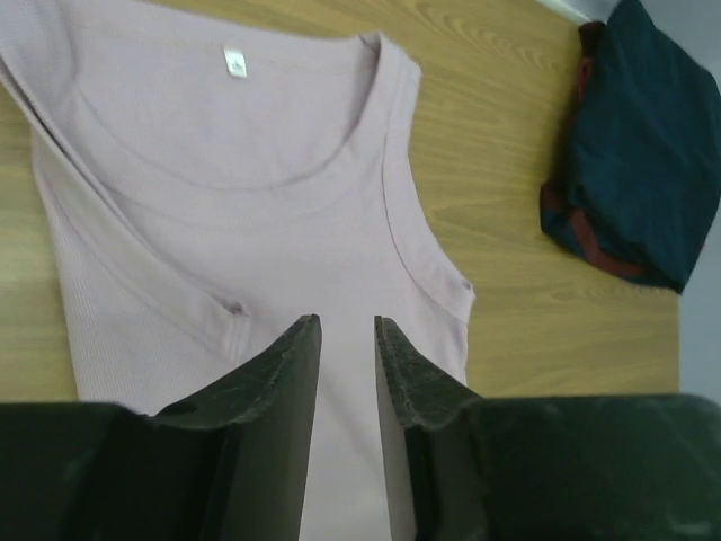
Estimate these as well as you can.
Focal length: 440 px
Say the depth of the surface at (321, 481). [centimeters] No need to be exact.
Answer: 31
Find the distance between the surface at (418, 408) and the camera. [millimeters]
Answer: 72
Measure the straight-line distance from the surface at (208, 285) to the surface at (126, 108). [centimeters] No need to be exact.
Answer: 11
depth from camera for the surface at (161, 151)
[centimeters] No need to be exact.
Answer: 26
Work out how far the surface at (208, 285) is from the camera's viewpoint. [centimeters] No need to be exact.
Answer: 27
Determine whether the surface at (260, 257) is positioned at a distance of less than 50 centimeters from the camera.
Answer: Yes
